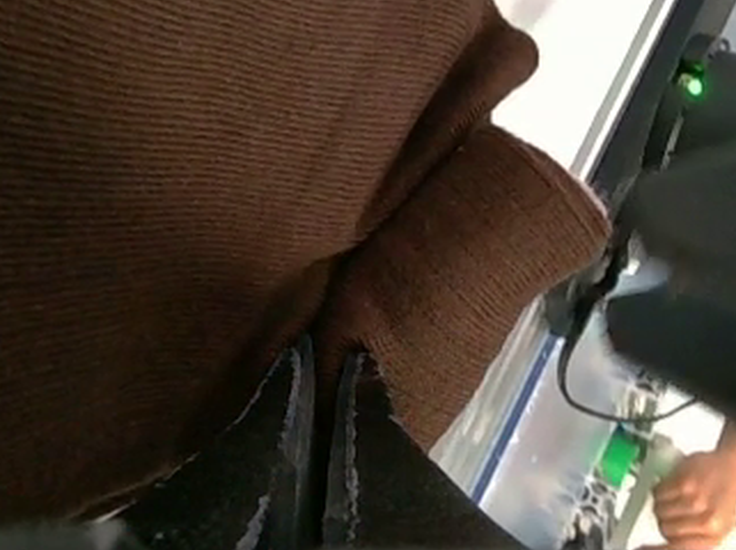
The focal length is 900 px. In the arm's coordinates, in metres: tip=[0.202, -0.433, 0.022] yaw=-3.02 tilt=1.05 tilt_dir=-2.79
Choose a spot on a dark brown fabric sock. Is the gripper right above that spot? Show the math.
Dark brown fabric sock: at (30, 136)
Spot straight below the gripper: (286, 347)
Gap right in the image ~ -0.040 m
Gap up in the image ~ 0.062 m
Image right, in the arm's axes = (cos(yaw), sin(yaw)) = (cos(-3.02), sin(-3.02)) = (-0.993, -0.121)
Image up, in the arm's axes = (-sin(yaw), cos(yaw)) = (0.121, -0.993)
Move = gap right * image right + gap up * image up = -0.040 * (-0.993, -0.121) + 0.062 * (0.121, -0.993) = (0.047, -0.057) m
Target = tip + move = (0.202, -0.433) + (0.047, -0.057) = (0.249, -0.490) m
Distance to move = sqrt(0.047**2 + (-0.057)**2) = 0.074 m
Lined up (within 0.02 m)? 0.074 >= 0.02, so no
